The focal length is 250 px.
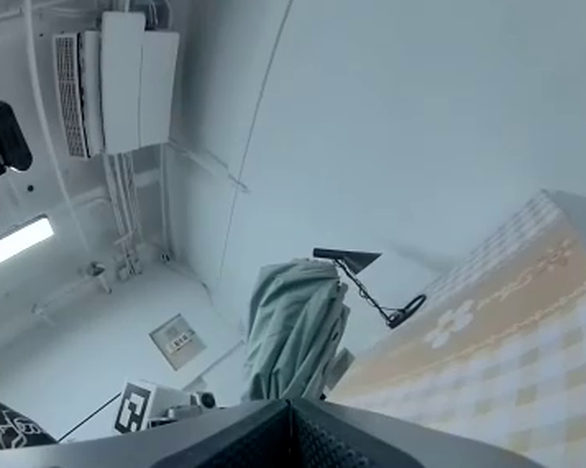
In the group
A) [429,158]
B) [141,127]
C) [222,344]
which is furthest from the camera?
[222,344]

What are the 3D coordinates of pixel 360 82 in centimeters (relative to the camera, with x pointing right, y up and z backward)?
(30.0, 69.6, -105.9)

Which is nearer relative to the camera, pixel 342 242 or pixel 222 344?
pixel 342 242

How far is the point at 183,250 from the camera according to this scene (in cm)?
304.7

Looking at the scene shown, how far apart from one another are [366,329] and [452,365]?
1237 millimetres

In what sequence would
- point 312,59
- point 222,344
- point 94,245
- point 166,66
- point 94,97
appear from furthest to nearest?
1. point 222,344
2. point 94,245
3. point 166,66
4. point 94,97
5. point 312,59

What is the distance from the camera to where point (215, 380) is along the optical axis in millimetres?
2421

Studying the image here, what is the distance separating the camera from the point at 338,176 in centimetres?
132.4

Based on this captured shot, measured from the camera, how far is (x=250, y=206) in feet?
6.19

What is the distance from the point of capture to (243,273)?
232.4cm

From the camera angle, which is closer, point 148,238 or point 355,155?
point 355,155

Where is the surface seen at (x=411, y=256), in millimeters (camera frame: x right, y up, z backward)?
(613, -106, -1215)

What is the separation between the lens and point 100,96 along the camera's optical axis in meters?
1.34

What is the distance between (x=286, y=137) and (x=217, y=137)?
67.5cm

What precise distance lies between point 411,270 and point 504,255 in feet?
2.12

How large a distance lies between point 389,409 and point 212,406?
18.19 inches

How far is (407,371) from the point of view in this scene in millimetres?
567

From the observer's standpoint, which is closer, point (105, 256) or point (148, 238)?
point (105, 256)

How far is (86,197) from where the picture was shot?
1940mm

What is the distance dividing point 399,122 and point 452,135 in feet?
0.75

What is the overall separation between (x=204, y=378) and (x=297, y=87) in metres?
2.83

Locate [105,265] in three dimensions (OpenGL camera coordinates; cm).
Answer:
(-217.1, -29.1, -246.9)

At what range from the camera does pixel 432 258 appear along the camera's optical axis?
1.14 meters
